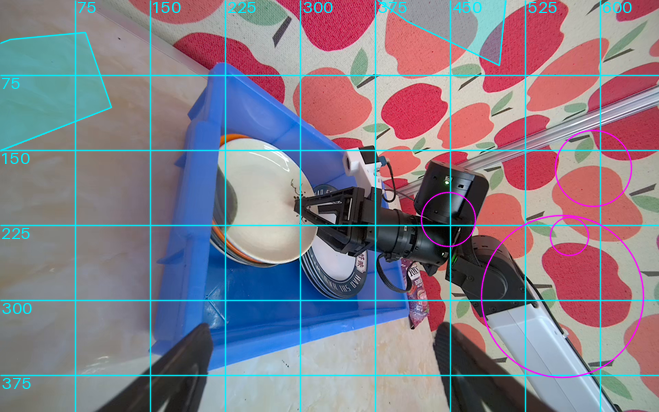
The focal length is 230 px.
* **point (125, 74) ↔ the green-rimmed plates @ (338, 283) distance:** 36 cm
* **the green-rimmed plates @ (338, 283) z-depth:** 37 cm
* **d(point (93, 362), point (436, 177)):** 34 cm
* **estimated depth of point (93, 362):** 17 cm
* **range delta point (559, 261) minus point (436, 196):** 34 cm
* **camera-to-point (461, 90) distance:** 50 cm
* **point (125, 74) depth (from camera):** 24 cm
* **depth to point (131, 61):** 25 cm
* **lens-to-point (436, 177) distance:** 27 cm
